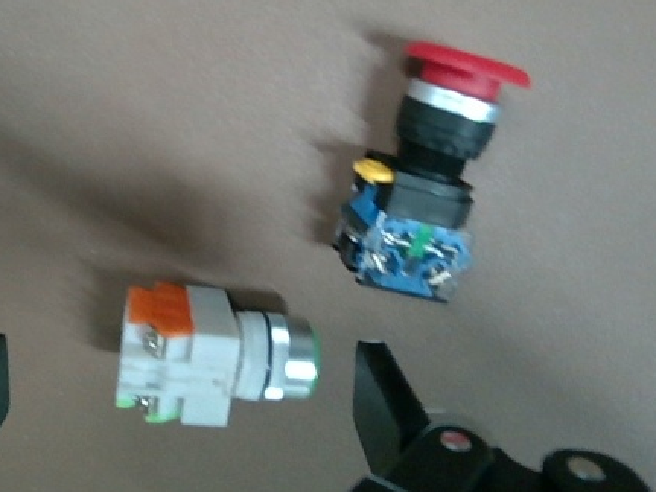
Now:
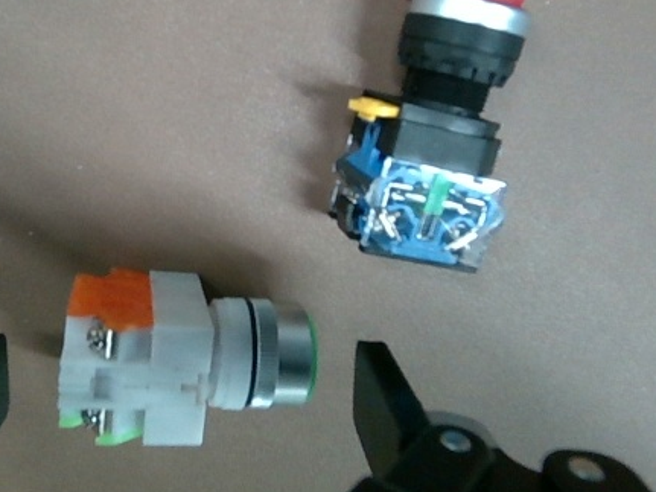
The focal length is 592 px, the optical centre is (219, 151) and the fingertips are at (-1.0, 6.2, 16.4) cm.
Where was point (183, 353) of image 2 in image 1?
[216, 356]
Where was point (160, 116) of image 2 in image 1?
[201, 163]
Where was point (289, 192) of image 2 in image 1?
[302, 228]
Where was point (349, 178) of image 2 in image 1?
[351, 221]
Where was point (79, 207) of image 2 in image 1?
[133, 232]
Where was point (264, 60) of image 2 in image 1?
[287, 121]
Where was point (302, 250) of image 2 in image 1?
[310, 274]
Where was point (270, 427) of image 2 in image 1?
[279, 414]
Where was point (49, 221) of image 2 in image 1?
[107, 242]
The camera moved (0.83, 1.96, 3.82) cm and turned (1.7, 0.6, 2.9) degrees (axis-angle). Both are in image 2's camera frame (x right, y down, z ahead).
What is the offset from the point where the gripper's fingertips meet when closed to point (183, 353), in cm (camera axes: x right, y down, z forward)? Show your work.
In image 1: (216, 356)
Lens distortion: small
Without the rotation = (216, 356) rotated by (-1.7, -0.6, -2.9) degrees = (221, 376)
Disparity in x = 221 - 183 = 38 px
Pixels from centre = 221 - 219 = 2 px
Depth = (focal length × move right - pixels from centre × move ahead) / disparity = (592 × 0.83 - 2 × 3.82) / 38 = (491.36 - 7.64) / 38 = 483.72 / 38 = 12.7 cm
Right of the camera = (x - centre x) × depth / focal length = (183 - 219) × 12.7 / 592 = -0.8 cm
Down from the camera = (y - centre y) × depth / focal length = (353 - 151) × 12.7 / 592 = 4.3 cm
From the fingertips = (right, down, depth) - fingertips = (-0.8, 4.3, 12.7) - (-1.0, 6.2, 16.4) = (0.2, -1.9, -3.7) cm
Between the fingers? no
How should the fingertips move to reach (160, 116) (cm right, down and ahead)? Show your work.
In image 1: (201, 163)
Lens distortion: small
Without the rotation = (201, 163) rotated by (-1.7, -0.6, -2.9) degrees = (196, 182)
Disparity in y = 182 - 116 = 66 px
Pixels from centre = 182 - 151 = 31 px
Depth = (focal length × move down - pixels from centre × move ahead) / disparity = (592 × 1.96 - 31 × 3.82) / 66 = (1160.32 - 118.42) / 66 = 1041.9 / 66 = 15.8 cm
Right of the camera = (x - centre x) × depth / focal length = (160 - 219) × 15.8 / 592 = -1.6 cm
Down from the camera = (y - centre y) × depth / focal length = (116 - 151) × 15.8 / 592 = -0.9 cm
From the fingertips = (right, down, depth) - fingertips = (-1.6, -0.9, 15.8) - (-1.0, 6.2, 16.4) = (-0.6, -7.1, -0.6) cm
Between the fingers? no
